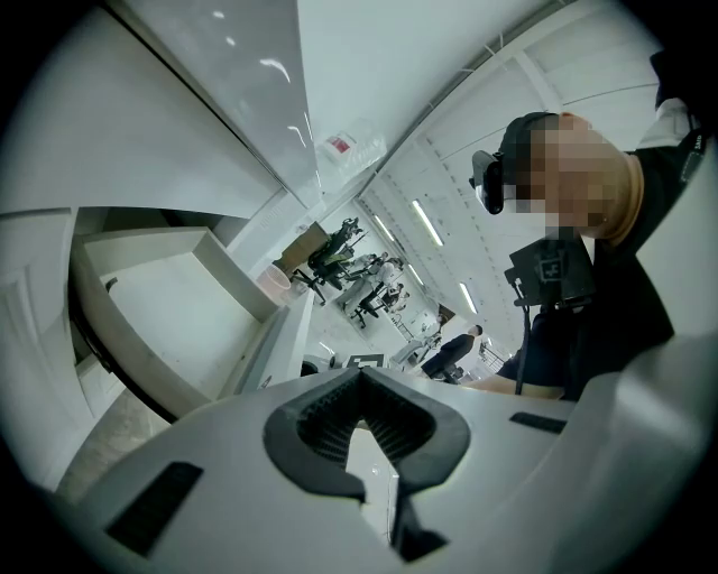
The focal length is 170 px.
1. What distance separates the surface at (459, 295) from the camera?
5557 millimeters
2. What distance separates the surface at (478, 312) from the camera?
5030 millimeters
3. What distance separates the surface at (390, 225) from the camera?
5662 millimeters
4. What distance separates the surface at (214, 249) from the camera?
280 millimeters
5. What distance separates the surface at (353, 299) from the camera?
3512 millimeters
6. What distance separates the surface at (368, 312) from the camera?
3765 millimeters
